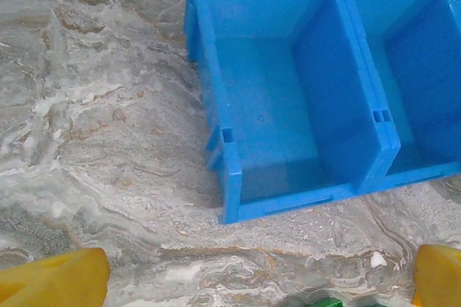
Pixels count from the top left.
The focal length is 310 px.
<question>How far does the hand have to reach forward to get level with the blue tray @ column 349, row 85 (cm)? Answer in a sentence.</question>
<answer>In the gripper's forward direction, the gap from the tips to the blue tray @ column 349, row 85 measures 23.5 cm.</answer>
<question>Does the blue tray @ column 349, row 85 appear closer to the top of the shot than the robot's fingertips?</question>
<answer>Yes.</answer>
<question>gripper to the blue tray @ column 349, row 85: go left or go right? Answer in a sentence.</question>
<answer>For alignment with the blue tray @ column 349, row 85, the direction of travel is right.</answer>
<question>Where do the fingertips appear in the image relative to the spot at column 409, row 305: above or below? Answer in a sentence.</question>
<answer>The fingertips appear above the spot at column 409, row 305 in the image.</answer>
